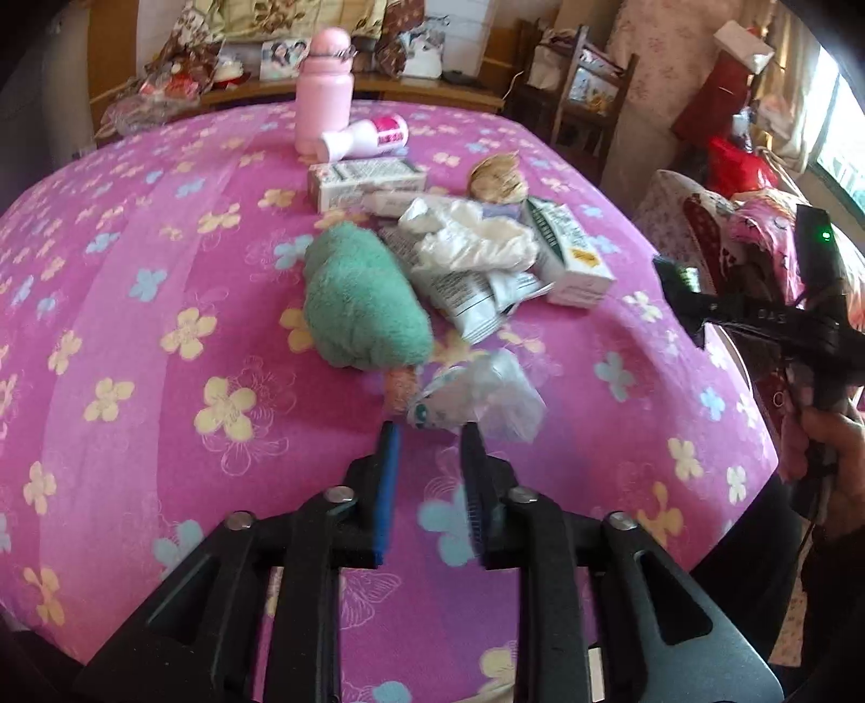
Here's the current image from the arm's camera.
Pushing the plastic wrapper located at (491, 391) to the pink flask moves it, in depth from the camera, farther
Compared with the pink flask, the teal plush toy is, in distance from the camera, closer.
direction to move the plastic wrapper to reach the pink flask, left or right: left
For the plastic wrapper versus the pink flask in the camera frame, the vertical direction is down.
